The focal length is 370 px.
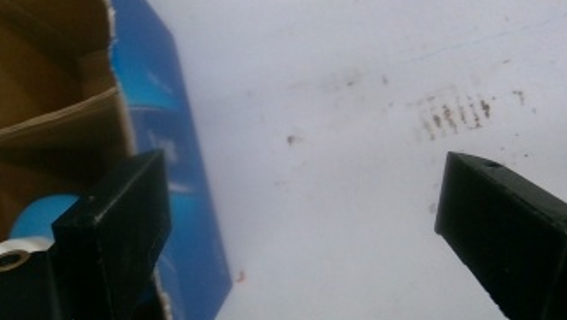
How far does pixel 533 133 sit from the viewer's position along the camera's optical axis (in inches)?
13.67

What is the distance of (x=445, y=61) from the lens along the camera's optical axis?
349 mm

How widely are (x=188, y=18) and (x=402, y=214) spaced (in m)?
0.271

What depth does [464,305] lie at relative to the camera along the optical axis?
34.5 cm

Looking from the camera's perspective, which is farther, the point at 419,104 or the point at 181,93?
the point at 419,104

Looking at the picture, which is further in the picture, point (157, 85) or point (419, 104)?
point (419, 104)

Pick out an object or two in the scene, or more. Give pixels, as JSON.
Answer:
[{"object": "cardboard divider", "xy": [31, 121]}, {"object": "blue bottle", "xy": [45, 215]}]

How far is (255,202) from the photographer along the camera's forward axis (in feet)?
1.134

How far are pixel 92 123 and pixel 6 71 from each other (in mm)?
85

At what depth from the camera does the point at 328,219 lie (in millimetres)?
346

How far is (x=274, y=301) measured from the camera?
1.129 feet

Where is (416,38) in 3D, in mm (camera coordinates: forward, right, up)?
(349, 122, 112)

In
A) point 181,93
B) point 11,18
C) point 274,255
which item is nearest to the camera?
point 11,18

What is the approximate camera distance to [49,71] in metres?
0.294

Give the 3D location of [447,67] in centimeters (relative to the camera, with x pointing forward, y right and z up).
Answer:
(34.9, 15.0, 8.5)

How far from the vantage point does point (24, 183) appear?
0.764 feet

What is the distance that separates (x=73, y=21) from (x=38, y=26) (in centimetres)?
2.5

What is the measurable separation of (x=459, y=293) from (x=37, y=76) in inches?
15.81
